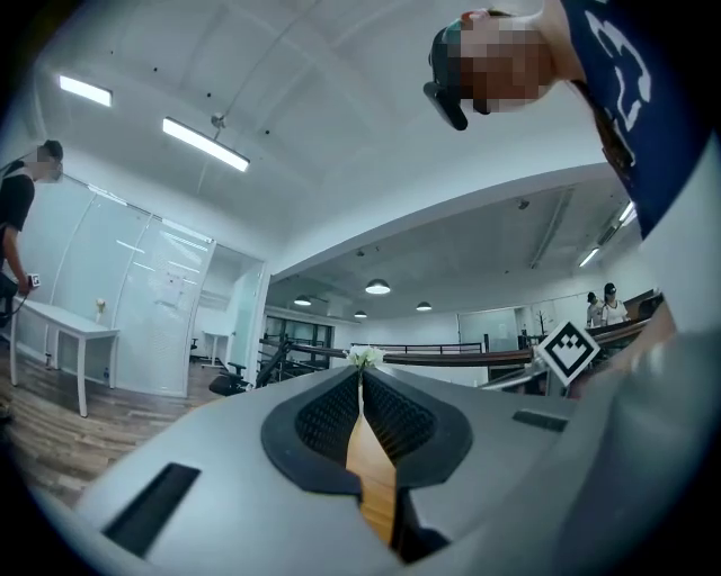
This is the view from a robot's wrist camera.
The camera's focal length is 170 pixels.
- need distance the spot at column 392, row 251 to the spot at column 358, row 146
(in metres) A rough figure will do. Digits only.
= 2.73
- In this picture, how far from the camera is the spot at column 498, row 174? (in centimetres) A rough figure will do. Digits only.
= 97
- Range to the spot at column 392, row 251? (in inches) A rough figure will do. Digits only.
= 175
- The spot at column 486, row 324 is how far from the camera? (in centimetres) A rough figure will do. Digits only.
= 562
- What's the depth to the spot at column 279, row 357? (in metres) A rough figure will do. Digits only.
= 1.81
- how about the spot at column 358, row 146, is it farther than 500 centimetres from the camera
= no
